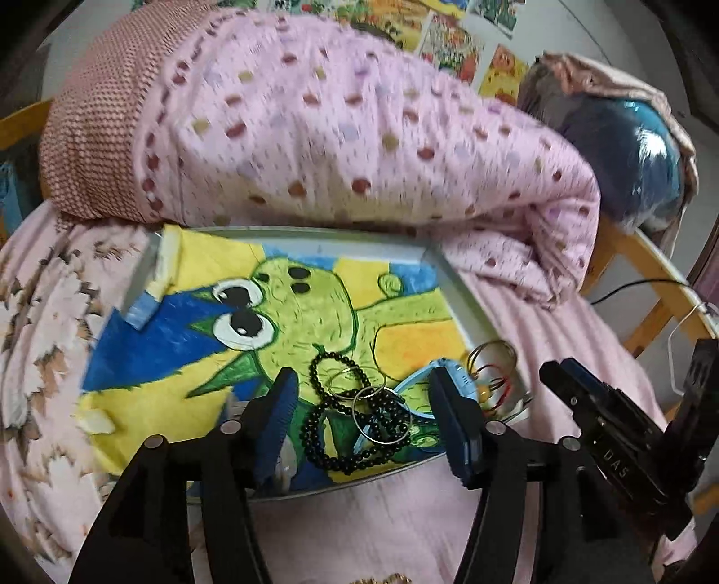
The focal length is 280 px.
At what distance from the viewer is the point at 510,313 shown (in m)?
0.357

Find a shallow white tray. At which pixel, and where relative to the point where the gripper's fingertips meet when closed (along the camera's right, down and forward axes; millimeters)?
(467, 306), offset (127, -31, 181)

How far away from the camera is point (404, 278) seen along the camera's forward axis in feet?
1.113

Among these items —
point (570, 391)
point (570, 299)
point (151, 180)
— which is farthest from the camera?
point (570, 299)

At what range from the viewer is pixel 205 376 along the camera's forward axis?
18.5cm

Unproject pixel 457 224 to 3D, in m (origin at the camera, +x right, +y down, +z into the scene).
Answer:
(0.147, -0.119, 0.393)

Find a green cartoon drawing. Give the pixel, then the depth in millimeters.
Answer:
(305,315), 259 millimeters

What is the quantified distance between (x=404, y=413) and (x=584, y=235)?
411 mm

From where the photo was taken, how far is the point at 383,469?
0.552 feet

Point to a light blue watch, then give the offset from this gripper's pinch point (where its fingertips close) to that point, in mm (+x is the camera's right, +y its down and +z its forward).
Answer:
(463, 379), offset (82, 27, 73)

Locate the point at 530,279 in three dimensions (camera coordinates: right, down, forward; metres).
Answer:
(0.269, -0.037, 0.377)

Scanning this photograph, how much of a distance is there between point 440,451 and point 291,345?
152mm

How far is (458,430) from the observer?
7.7 cm

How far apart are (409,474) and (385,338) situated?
133 mm

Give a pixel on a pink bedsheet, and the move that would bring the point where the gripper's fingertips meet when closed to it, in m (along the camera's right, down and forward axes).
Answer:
[539, 333], offset (0.261, 0.010, 0.211)

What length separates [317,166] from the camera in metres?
0.240

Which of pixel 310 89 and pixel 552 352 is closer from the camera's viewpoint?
pixel 310 89

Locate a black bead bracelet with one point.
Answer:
(335, 413)

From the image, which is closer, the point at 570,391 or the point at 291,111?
the point at 570,391

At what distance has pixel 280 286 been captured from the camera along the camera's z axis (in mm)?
274

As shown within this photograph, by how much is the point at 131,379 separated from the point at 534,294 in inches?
20.28

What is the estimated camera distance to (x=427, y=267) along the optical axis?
36.1 cm
